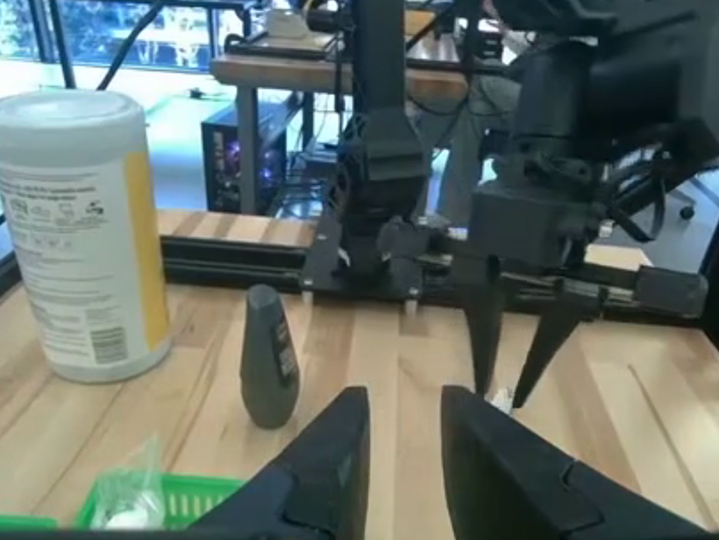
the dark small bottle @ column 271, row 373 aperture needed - 3.7 centimeters
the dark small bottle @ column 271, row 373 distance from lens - 41.3 centimeters
